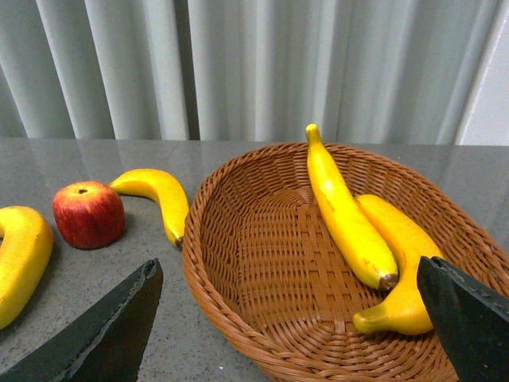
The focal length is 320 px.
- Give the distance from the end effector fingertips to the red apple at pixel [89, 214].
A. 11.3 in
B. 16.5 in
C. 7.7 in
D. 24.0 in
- A
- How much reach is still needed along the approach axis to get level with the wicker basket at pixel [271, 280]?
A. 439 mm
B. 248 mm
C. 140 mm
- C
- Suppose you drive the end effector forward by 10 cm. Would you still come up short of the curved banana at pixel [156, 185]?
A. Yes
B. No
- A
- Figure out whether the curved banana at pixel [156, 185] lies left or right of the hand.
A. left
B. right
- A
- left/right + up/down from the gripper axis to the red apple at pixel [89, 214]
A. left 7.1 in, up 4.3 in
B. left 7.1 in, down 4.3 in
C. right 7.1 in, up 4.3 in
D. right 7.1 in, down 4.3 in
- B
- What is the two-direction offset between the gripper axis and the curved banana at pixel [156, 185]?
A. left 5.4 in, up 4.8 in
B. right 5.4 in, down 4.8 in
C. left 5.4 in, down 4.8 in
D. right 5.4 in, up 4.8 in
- C
